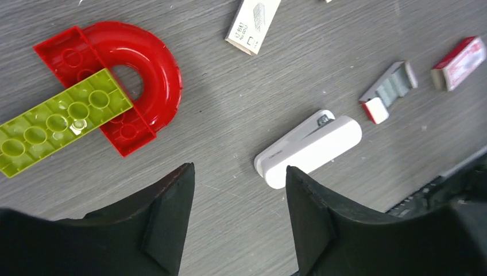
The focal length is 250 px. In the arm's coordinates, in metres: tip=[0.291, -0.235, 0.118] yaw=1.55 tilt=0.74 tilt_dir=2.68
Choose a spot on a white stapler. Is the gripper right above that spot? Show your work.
White stapler: at (325, 136)
Going straight down, the gripper lands at: (203, 137)
Offset right in the picture ≈ 0.105 m
Offset up in the picture ≈ 0.002 m
Picture right, in the arm's axes = (cos(yaw), sin(yaw)) = (cos(1.55), sin(1.55)) = (0.021, 1.000)
Picture up, in the arm's axes = (-sin(yaw), cos(yaw)) = (-1.000, 0.021)
Move = offset right × picture right + offset up × picture up = 0.105 × (0.021, 1.000) + 0.002 × (-1.000, 0.021) = (0.000, 0.105) m
Target = tip + move = (0.291, -0.235) + (0.000, 0.105) = (0.291, -0.130) m
Length of the move = √(0.000² + 0.105²) = 0.105 m
Lined up (within 0.02 m)? 0.105 ≥ 0.02, so no
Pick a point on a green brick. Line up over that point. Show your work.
Green brick: at (73, 113)
Going straight down, the gripper lands at: (203, 137)
Offset right in the picture ≈ -0.098 m
Offset up in the picture ≈ 0.030 m
Picture right, in the arm's axes = (cos(yaw), sin(yaw)) = (cos(1.55), sin(1.55)) = (0.021, 1.000)
Picture up, in the arm's axes = (-sin(yaw), cos(yaw)) = (-1.000, 0.021)
Move = offset right × picture right + offset up × picture up = -0.098 × (0.021, 1.000) + 0.030 × (-1.000, 0.021) = (-0.032, -0.097) m
Target = tip + move = (0.291, -0.235) + (-0.032, -0.097) = (0.259, -0.332) m
Length of the move = √((-0.032)² + (-0.097)²) = 0.102 m
Lined up before the move (within 0.02 m)? 0.102 ≥ 0.02, so no
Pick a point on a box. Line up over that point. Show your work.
Box: at (466, 57)
Going straight down, the gripper lands at: (203, 137)
Offset right in the picture ≈ 0.343 m
Offset up in the picture ≈ 0.084 m
Picture right, in the arm's axes = (cos(yaw), sin(yaw)) = (cos(1.55), sin(1.55)) = (0.021, 1.000)
Picture up, in the arm's axes = (-sin(yaw), cos(yaw)) = (-1.000, 0.021)
Move = offset right × picture right + offset up × picture up = 0.343 × (0.021, 1.000) + 0.084 × (-1.000, 0.021) = (-0.077, 0.345) m
Target = tip + move = (0.291, -0.235) + (-0.077, 0.345) = (0.214, 0.110) m
Length of the move = √((-0.077)² + 0.345²) = 0.353 m
Lined up before the move (within 0.02 m)? 0.353 ≥ 0.02, so no
